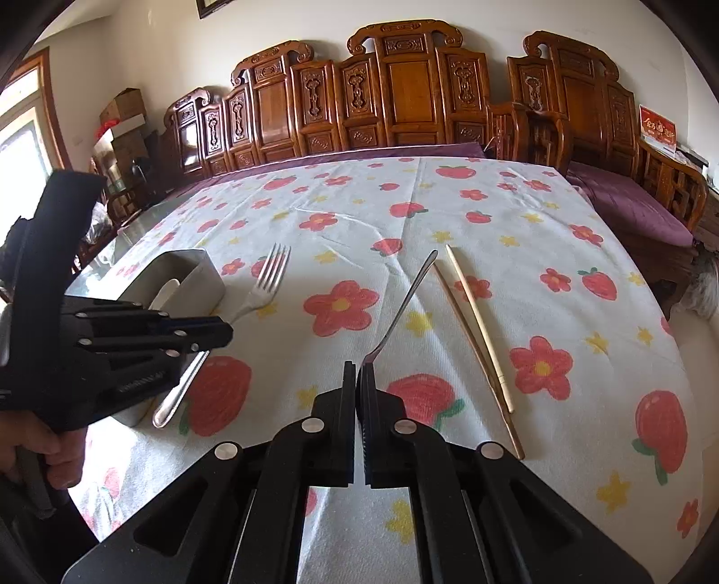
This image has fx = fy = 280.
Let me know whether the spot at pixel 576,193 is farther from the camera than 0.2m. Answer yes or no. -> Yes.
What's the depth of the spot at pixel 382,226 in this frame, in metres? -> 0.345m.
Quick one: depth of the spot at pixel 142,186, in metres? -> 1.332m.
Estimate depth: the spot at pixel 188,111. Give it in metres. -> 1.224m.
Estimate the distance between the camera and the spot at pixel 438,303. Give it in metres. -> 0.234m.
Given 0.087m, is the spot at pixel 291,414 nearer the camera than that? Answer yes or no. -> No.
Find the distance between the spot at pixel 576,193 and the spot at pixel 382,226. Give it in metres. -> 0.387m.
Say the depth of the spot at pixel 207,134. Give it in metres. -> 1.297m.
